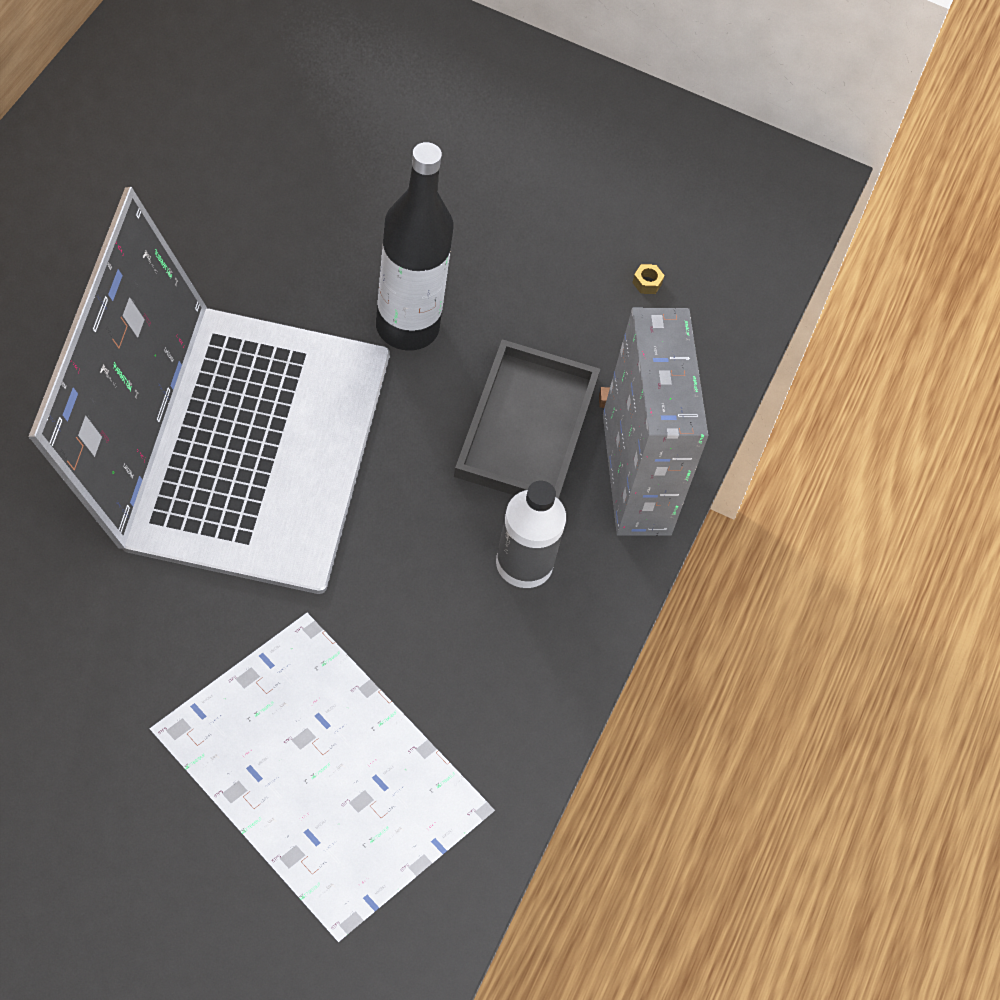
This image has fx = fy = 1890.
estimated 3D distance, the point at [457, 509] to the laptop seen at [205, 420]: 0.30m
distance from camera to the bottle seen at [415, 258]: 2.08m
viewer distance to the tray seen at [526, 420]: 2.19m
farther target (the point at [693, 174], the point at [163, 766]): the point at [693, 174]
